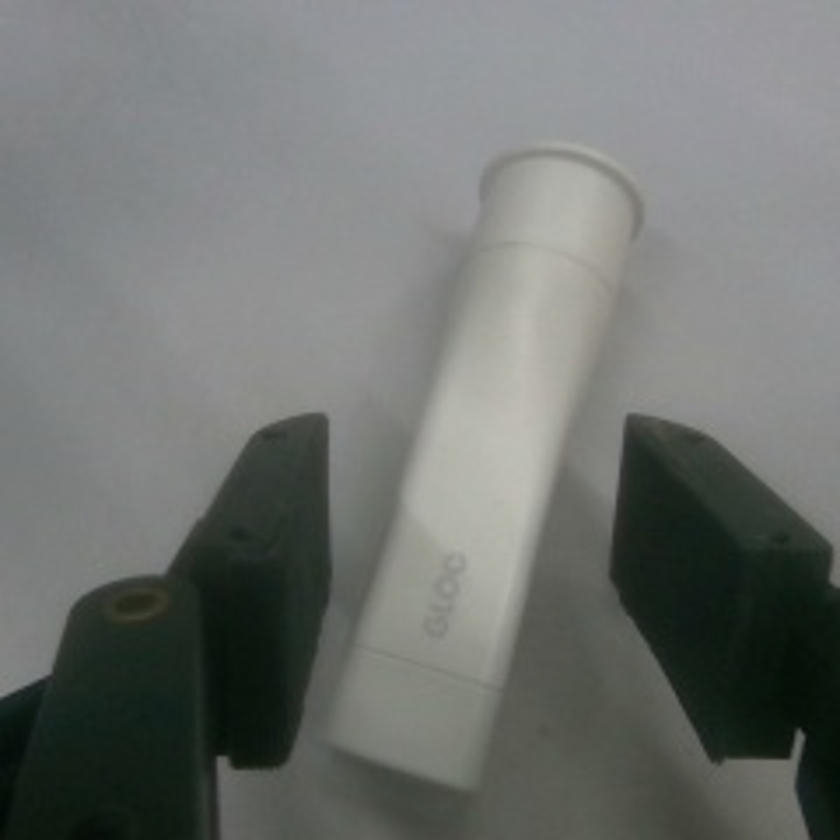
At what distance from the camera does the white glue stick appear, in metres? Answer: 0.11 m.
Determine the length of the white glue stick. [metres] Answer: 0.09 m.
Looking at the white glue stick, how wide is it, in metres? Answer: 0.02 m.
